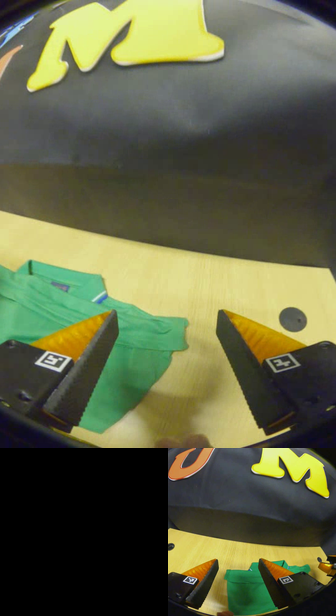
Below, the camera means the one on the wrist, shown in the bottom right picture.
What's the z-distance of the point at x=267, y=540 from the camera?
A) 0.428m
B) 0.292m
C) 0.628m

B

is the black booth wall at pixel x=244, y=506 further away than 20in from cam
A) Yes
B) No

B

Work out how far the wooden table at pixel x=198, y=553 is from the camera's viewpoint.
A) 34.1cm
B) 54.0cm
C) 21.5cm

C

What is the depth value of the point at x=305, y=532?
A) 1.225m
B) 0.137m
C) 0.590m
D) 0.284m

D

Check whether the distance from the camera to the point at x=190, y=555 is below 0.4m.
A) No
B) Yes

B

